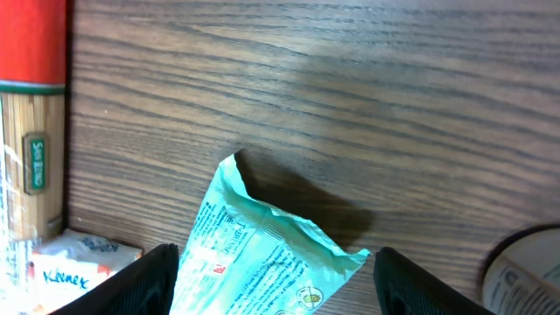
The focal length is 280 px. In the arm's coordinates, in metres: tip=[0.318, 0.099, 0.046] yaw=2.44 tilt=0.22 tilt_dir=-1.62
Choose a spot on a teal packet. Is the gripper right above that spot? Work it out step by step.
Teal packet: at (265, 266)
Spot straight below the gripper: (288, 211)
Offset right in the picture ~ -0.009 m
Offset up in the picture ~ -0.023 m
Picture right, in the arm's axes = (cos(yaw), sin(yaw)) = (cos(2.44), sin(2.44)) = (-0.764, 0.645)
Picture up, in the arm's axes = (-sin(yaw), cos(yaw)) = (-0.645, -0.764)
Move = offset right * picture right + offset up * picture up = -0.009 * (-0.764, 0.645) + (-0.023) * (-0.645, -0.764) = (0.022, 0.012) m
Goal = tip + move = (0.318, 0.099) + (0.022, 0.012) = (0.340, 0.111) m
Distance to move = sqrt(0.022**2 + 0.012**2) = 0.025 m
Lined up (within 0.02 m)? 0.025 >= 0.02, so no
